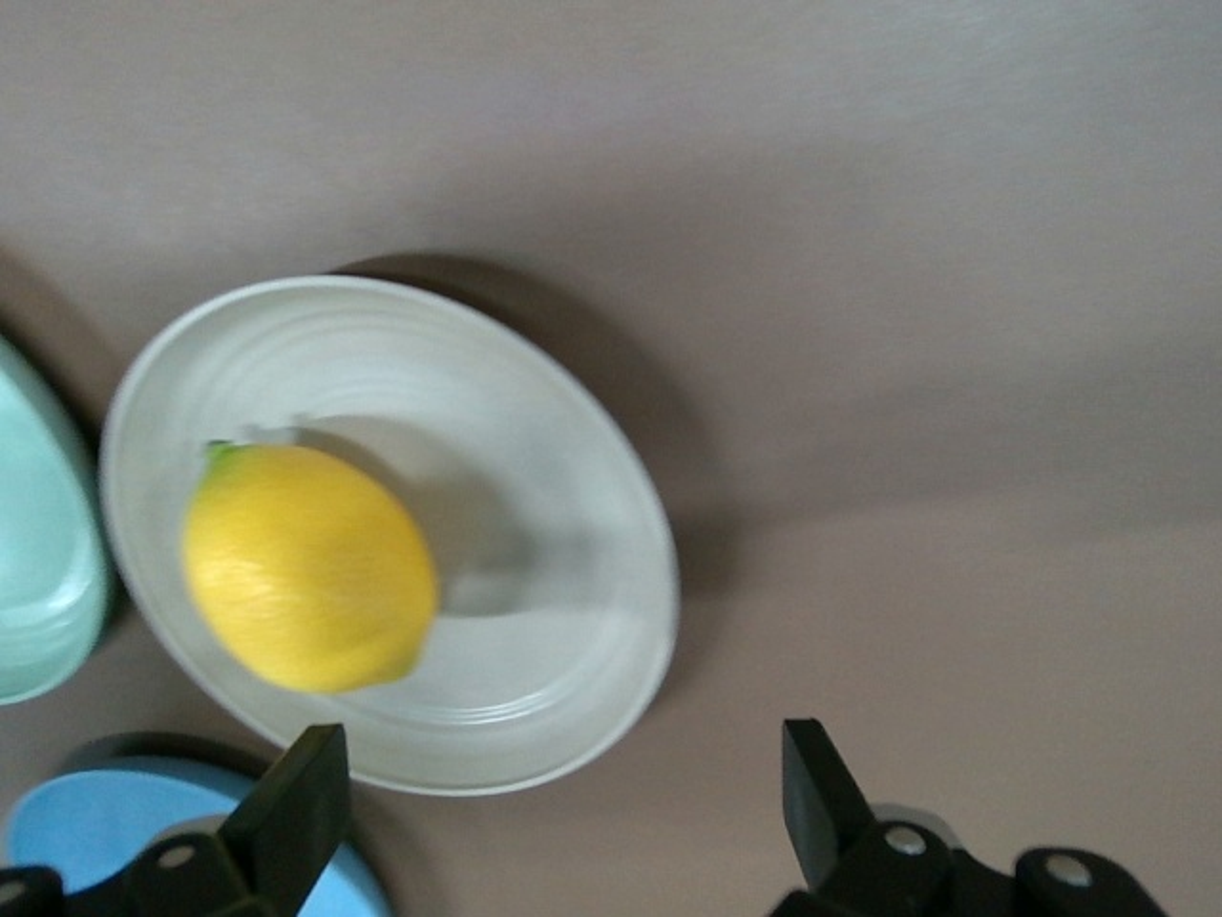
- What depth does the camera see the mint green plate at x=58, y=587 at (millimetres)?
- It's roughly 290 mm from the lens.
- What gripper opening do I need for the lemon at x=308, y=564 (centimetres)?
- 7.3 cm, roughly.
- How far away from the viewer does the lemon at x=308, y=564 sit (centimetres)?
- It's about 21.9 cm away.
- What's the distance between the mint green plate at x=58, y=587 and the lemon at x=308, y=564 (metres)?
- Just about 0.149 m.
